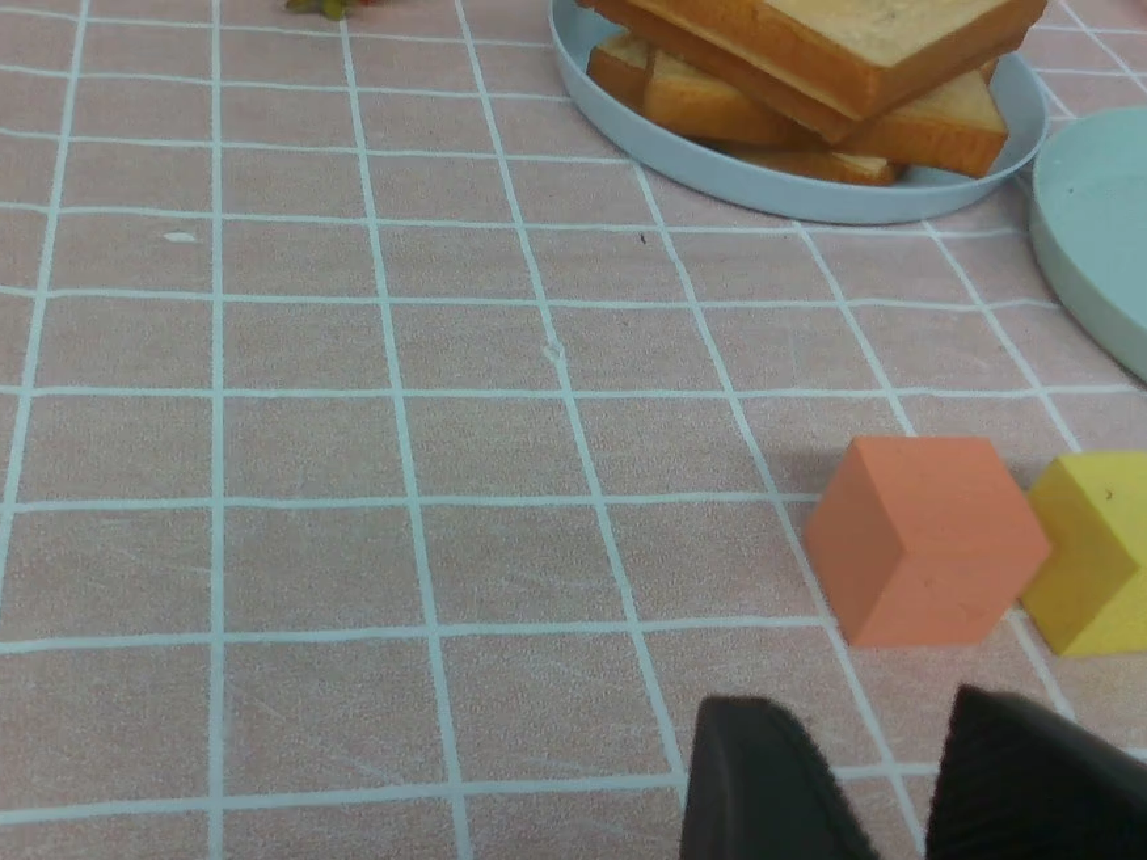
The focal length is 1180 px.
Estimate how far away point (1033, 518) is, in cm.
27.0
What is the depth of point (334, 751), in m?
0.247
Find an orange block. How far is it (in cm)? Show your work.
Pixel: (923, 532)
Edge pixels: (927, 438), (927, 644)
Apparent span = 644 - 438 = 206 px
Real span ≈ 4.9 cm
Distance from the camera = focal length * real span / apparent span = 1180 * 4.9 / 206 = 28.1 cm
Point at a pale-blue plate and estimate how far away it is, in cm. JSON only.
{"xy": [1139, 168], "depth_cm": 44.8}
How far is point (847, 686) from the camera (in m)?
0.275
